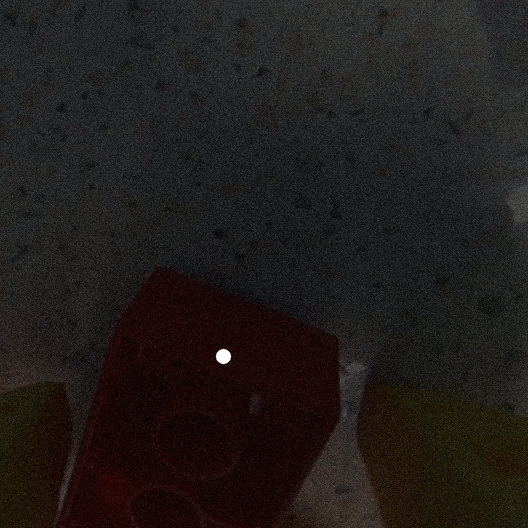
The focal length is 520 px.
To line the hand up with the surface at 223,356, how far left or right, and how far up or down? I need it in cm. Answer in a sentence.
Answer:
The alignment correction needed for the surface at 223,356 in the gripper's frame is 0.1 cm right and 2.1 cm up.
